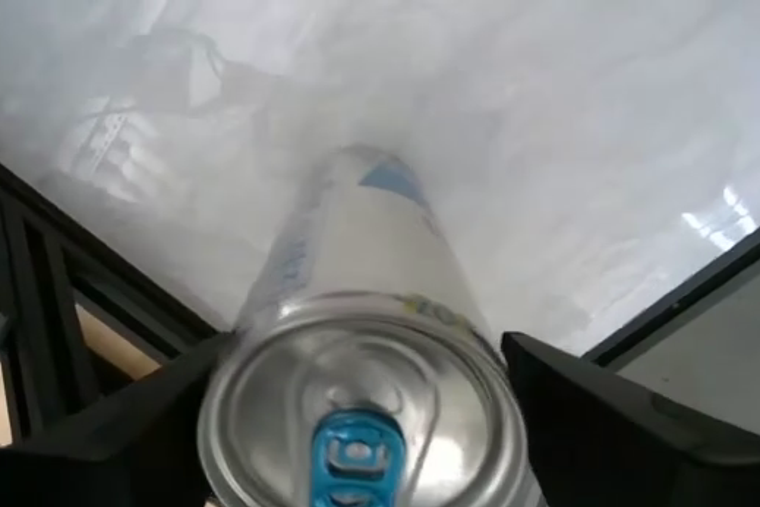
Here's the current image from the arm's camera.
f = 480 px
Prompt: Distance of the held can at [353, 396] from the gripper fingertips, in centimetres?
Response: 2.9 cm

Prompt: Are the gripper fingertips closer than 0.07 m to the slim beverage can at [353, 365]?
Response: Yes

